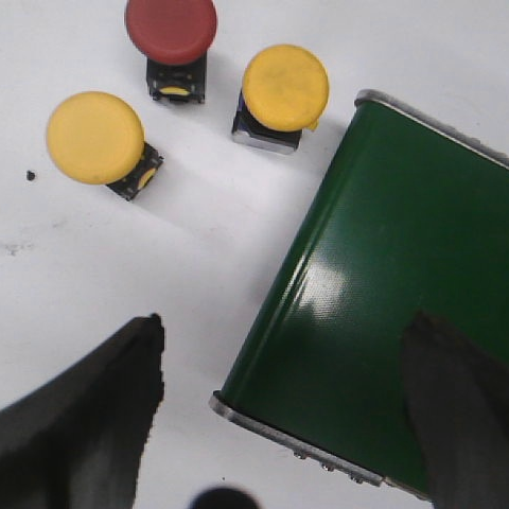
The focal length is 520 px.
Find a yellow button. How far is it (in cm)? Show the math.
Location: (95, 132)
Endpoints: (47, 137), (143, 137)
Apparent span = 143 - 47 = 96 px
Real span ≈ 3.8 cm
Distance = focal length · real span / apparent span = 520 · 3.8 / 96 = 20.6 cm
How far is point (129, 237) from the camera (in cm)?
28.7
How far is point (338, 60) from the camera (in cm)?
30.8
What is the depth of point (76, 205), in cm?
28.3
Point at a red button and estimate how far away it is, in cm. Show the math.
Location: (173, 32)
Endpoints: (128, 32), (215, 32)
Apparent span = 215 - 128 = 87 px
Real span ≈ 3.6 cm
Distance = focal length · real span / apparent span = 520 · 3.6 / 87 = 21.5 cm
